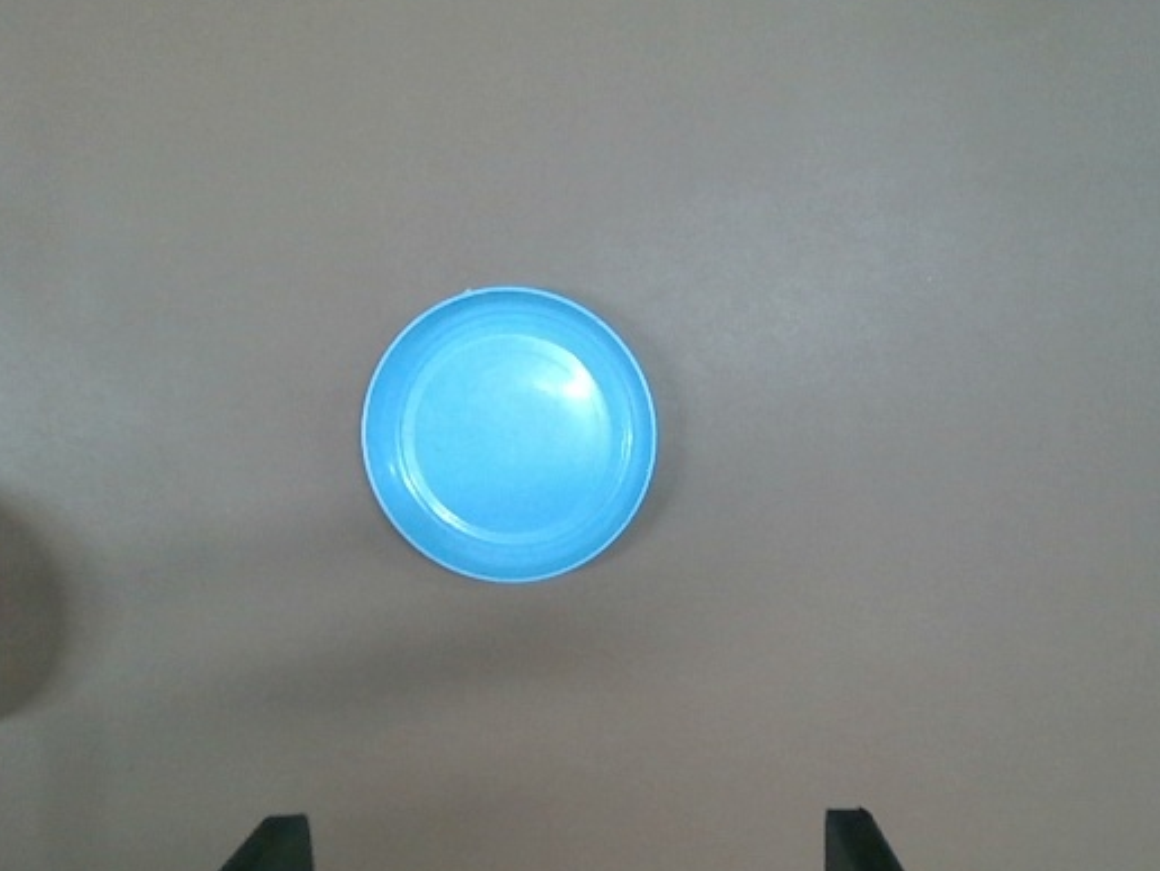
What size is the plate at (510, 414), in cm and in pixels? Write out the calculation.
Physical size ≈ 19.9 cm
Edges: (404, 331), (614, 540)
Apparent size = √((614 − 404)² + (540 − 331)²) = 296 px
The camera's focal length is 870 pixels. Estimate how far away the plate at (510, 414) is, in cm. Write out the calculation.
Depth = focal length × physical size ÷ apparent size = 870 × 19.9 ÷ 296 = 58.5 cm
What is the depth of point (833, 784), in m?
0.635
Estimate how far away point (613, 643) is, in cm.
62.2
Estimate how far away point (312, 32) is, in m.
0.570
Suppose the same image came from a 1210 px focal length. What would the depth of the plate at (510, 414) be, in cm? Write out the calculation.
Depth = focal length × physical size ÷ apparent size = 1210 × 19.9 ÷ 296 = 81.3 cm
